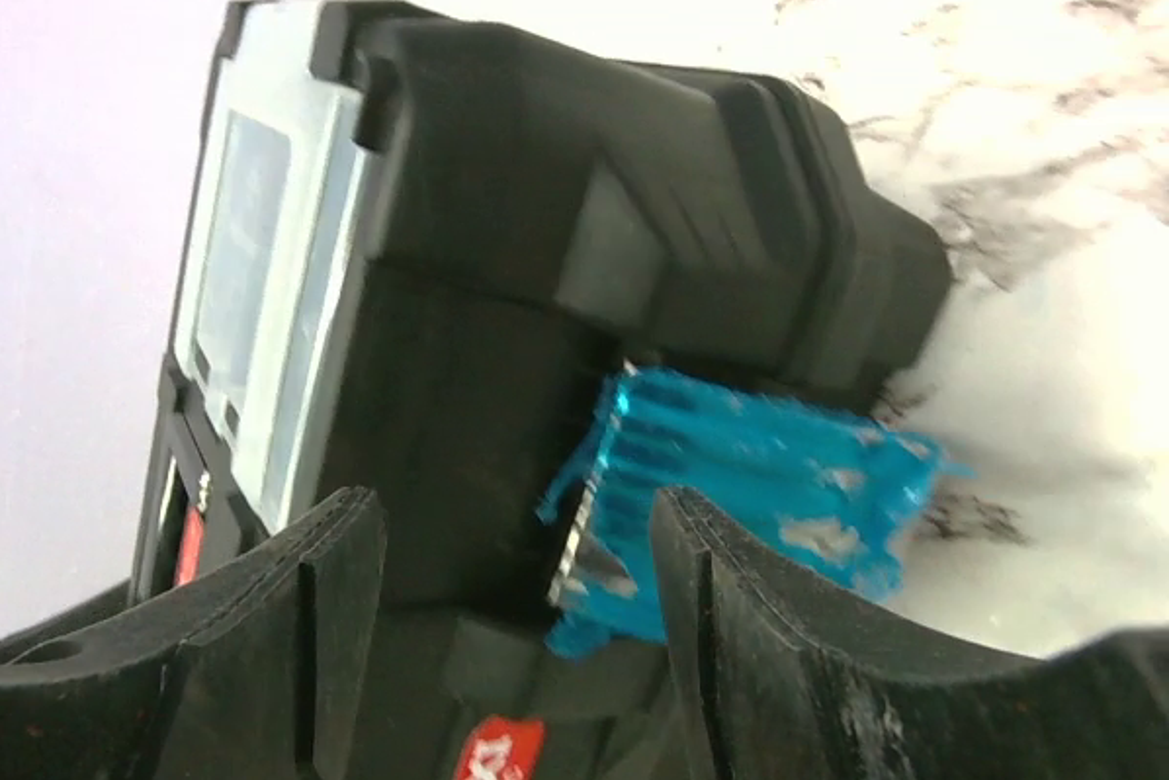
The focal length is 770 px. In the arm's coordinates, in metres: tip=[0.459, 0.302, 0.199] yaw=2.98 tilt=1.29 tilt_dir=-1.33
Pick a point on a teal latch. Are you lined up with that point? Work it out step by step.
Teal latch: at (759, 479)
Going straight down, the gripper lands at: (959, 528)
Offset right in the picture ≈ 0.009 m, after correcting for the viewing angle (in raw pixels, the point is left of the landing spot)
Offset up in the picture ≈ 0.008 m
Picture right, in the arm's axes = (cos(yaw), sin(yaw)) = (cos(2.98), sin(2.98)) = (-0.987, 0.161)
Picture up, in the arm's axes = (-sin(yaw), cos(yaw)) = (-0.161, -0.987)
Move = offset right * picture right + offset up * picture up = 0.009 * (-0.987, 0.161) + 0.008 * (-0.161, -0.987) = (-0.010, -0.006) m
Goal = tip + move = (0.459, 0.302) + (-0.010, -0.006) = (0.449, 0.296) m
Length of the move = sqrt((-0.010)^2 + (-0.006)^2) = 0.012 m
Lined up (within 0.02 m)? 0.012 < 0.02, so yes
